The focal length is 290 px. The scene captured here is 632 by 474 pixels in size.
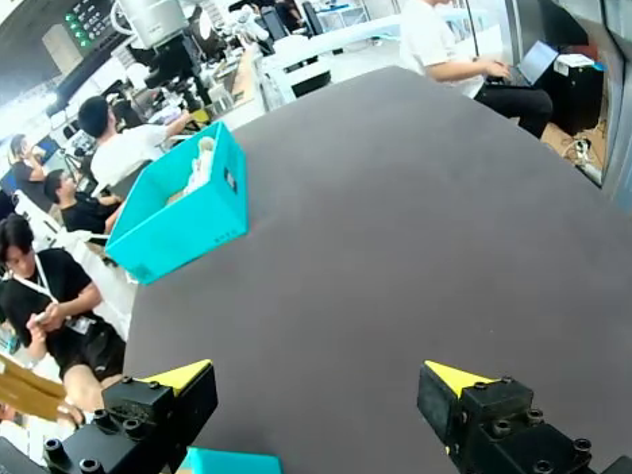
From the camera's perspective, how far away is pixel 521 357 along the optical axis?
240 mm

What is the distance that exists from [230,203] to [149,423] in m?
0.50

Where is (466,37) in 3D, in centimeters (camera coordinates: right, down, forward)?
(133.7, -184.2, 184.5)

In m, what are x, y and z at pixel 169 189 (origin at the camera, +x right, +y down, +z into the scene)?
(-0.469, -0.158, 0.826)

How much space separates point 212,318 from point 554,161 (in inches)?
27.47

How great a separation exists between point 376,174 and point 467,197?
185 mm

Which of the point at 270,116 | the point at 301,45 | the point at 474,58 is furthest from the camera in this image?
the point at 301,45

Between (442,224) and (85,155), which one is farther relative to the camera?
(85,155)

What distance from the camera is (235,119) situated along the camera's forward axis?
2374 mm

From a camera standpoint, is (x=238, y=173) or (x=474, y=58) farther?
(x=474, y=58)

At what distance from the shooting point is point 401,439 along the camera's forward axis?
0.779 feet

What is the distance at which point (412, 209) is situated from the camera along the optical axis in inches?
17.52

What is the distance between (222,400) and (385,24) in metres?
2.50

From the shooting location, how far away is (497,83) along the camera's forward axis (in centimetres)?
99.1

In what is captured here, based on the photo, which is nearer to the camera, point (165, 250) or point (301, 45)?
point (165, 250)

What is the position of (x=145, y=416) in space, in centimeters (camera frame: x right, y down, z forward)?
(-5.0, 5.1, 5.9)

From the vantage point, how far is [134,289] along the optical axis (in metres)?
2.05

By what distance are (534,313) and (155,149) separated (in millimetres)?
1699

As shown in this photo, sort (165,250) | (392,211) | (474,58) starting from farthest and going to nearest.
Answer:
(474,58)
(165,250)
(392,211)

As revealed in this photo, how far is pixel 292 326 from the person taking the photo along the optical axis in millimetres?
384

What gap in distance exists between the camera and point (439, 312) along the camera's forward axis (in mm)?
320

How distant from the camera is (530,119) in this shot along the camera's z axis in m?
0.97

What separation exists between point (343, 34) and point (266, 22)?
5.109 feet
